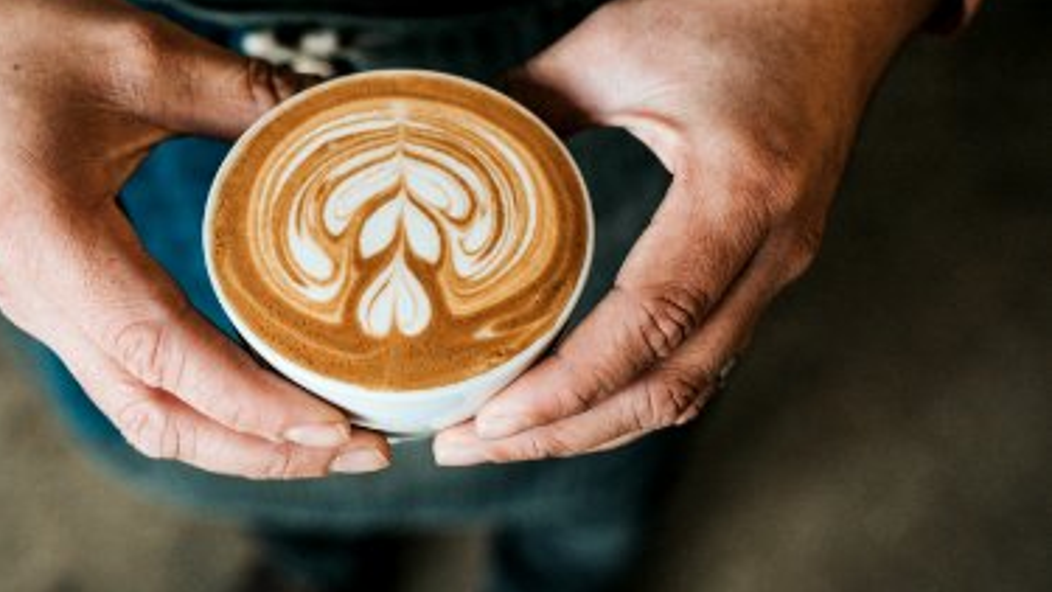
What is the Euclidean distance between the cup rim at (340, 382) and the spot at (63, 253) in cm? Round it. Tell me briefly.
Answer: My estimate is 8 centimeters.
Let me check the distance from the white ceramic cup at (399, 402) to the spot at (312, 91). [cm] Round it. Tell me briefly.
Answer: Around 9 centimeters.
depth of the cup rim at (340, 382)
[cm] Round it. Tell me briefly.
Answer: The camera is 43 centimeters from the cup rim at (340, 382).
For this image, determine the depth of the spot at (4, 91). [cm] Round it. Tell me briefly.
Answer: Maybe 45 centimeters.
Need depth of the white ceramic cup at (399, 402) from the camera. [cm] Round it. Tell me briefly.
Answer: I'd estimate 43 centimeters.
The spot at (273, 405) is how far from the camera in cm? Round it. Tell me briefly.
Answer: It's 44 centimeters away.
